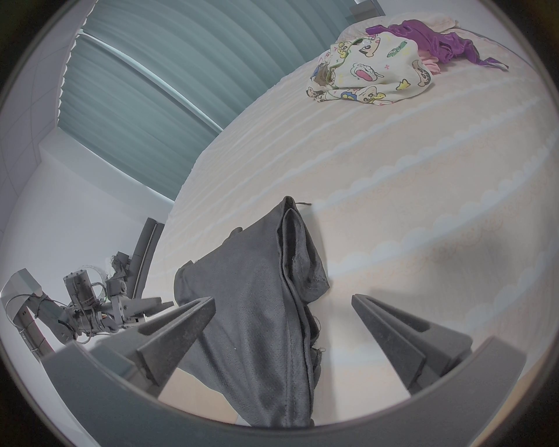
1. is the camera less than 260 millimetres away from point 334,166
Yep.
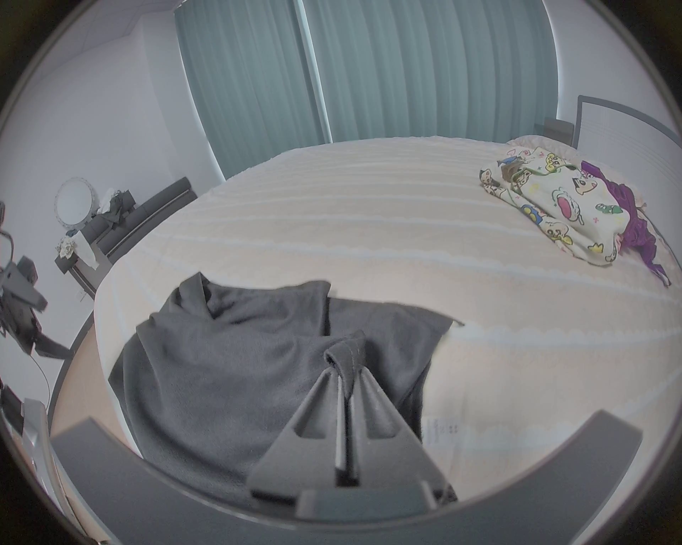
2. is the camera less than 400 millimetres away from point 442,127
Nope.
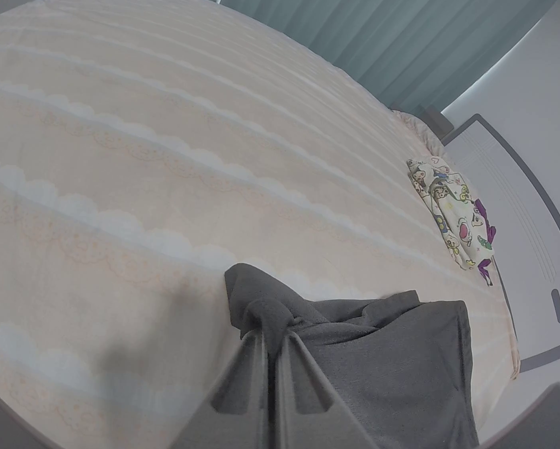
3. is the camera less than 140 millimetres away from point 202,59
Nope.
